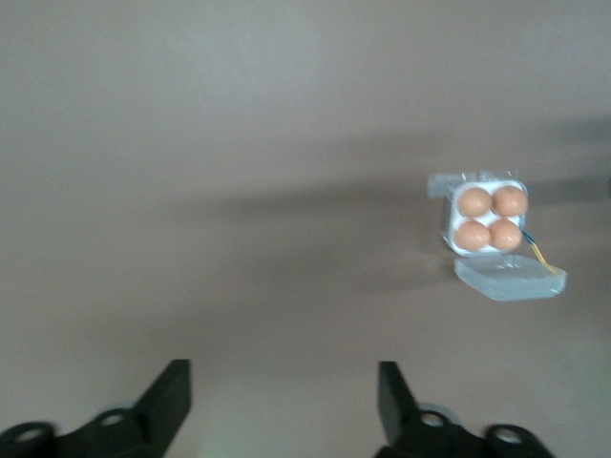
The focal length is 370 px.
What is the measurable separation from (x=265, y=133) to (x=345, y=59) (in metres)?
0.130

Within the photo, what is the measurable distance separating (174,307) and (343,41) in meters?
0.410

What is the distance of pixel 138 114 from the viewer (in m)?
0.436

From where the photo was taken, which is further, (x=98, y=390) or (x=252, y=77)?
(x=98, y=390)

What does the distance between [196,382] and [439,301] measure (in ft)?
1.273

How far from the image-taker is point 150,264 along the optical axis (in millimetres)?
493

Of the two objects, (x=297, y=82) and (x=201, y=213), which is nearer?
(x=297, y=82)

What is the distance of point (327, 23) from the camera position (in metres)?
0.429

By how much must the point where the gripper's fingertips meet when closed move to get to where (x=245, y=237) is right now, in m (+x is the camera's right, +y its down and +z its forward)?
(-0.073, -0.057, 0.332)

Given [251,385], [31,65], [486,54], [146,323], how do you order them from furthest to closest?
1. [251,385]
2. [146,323]
3. [486,54]
4. [31,65]

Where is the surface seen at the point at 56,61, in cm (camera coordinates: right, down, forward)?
(-28.1, -19.2, 41.0)

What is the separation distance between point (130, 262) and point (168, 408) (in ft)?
1.331

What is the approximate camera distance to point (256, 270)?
1.679 ft

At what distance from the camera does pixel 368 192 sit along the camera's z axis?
496 millimetres

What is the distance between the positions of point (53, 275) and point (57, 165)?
146 mm

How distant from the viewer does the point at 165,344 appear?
53.1 cm

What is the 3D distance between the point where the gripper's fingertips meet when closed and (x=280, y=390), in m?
0.453

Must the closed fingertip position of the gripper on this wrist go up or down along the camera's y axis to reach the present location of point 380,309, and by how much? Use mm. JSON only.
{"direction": "down", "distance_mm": 52}

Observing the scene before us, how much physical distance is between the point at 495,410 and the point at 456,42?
0.590 metres

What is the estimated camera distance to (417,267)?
539mm

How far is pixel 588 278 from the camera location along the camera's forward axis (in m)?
0.575

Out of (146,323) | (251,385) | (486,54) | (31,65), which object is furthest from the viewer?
(251,385)

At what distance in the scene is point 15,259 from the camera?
471mm

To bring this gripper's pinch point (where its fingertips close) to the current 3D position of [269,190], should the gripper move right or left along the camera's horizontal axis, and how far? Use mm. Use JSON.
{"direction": "left", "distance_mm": 40}

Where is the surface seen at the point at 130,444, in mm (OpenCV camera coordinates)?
(-46, 54, 94)

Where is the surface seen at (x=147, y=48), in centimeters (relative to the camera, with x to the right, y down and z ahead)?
(-18.3, -21.0, 41.6)

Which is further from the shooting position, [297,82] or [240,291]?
[240,291]
